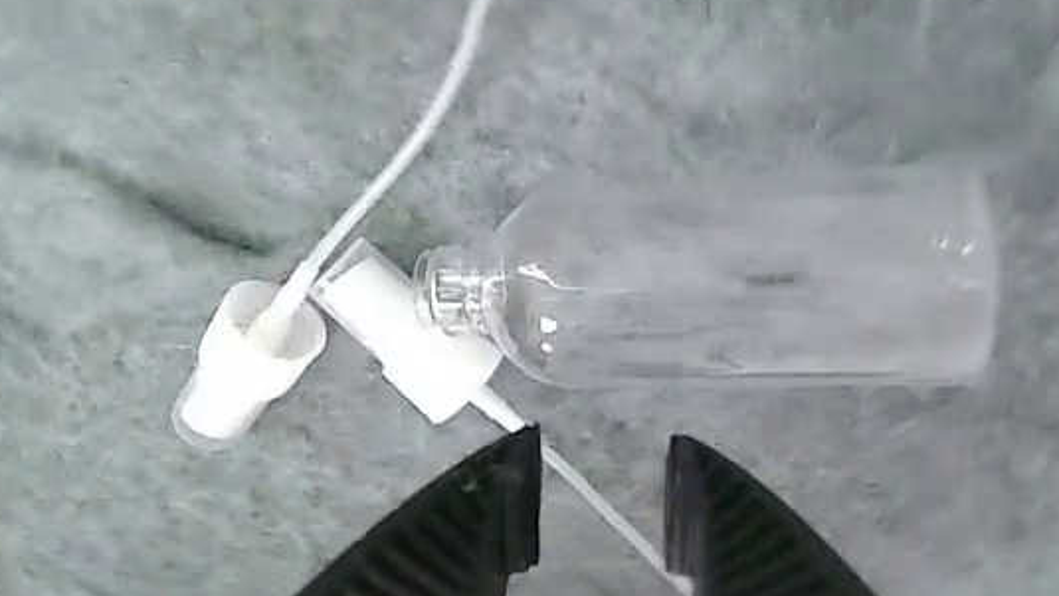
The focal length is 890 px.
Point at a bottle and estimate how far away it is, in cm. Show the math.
Pixel: (828, 278)
Edge pixels: (416, 279), (996, 275)
Size in the image = sqrt((996 - 416)^2 + (279 - 275)^2) = 580 px
Physical size ≈ 13.0 cm
Distance = focal length * physical size / size in the image = 890 * 13.0 / 580 = 19.9 cm
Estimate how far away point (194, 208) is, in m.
0.202
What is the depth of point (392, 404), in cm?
22.2
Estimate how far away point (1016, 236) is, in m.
0.195
